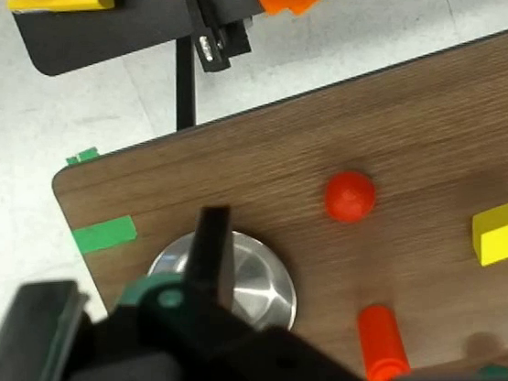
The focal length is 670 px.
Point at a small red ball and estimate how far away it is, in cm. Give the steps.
Location: (348, 189)
Opposite edges: (350, 171), (350, 222)
Apparent size = 222 - 171 = 51 px
Physical size ≈ 4.2 cm
Distance from the camera = focal length × physical size / apparent size = 670 × 4.2 / 51 = 55.2 cm
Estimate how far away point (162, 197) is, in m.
0.607
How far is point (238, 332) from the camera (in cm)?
10.3
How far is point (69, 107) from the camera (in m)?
1.320
